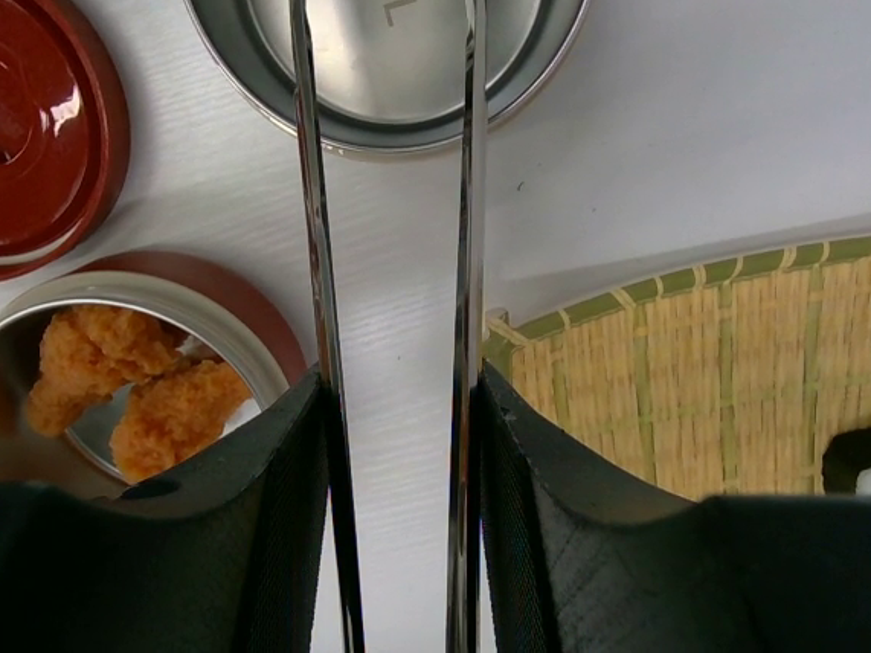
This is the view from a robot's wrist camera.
(1) Which vertical direction in the frame gets the red lid seen at (29,125) over to the silver tin seen at (389,23)?
Solution: up
(2) Which horizontal direction in the frame leads the silver tin seen at (389,23) to the red lid seen at (29,125)?
Solution: left
(3) Does forward motion of 3 inches put the gripper's fingertips on the far side of the point level with the silver tin seen at (389,23)? (yes/no)
Solution: No
